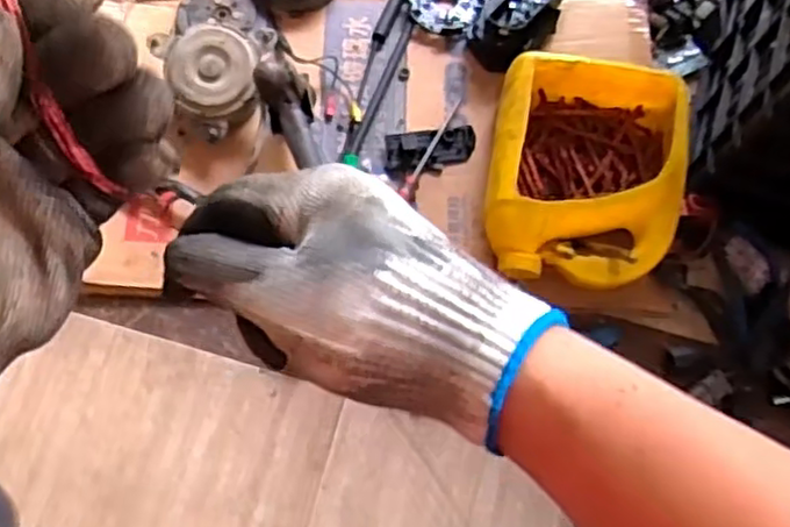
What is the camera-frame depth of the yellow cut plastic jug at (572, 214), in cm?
75.9
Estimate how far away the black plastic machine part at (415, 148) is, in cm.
81.6
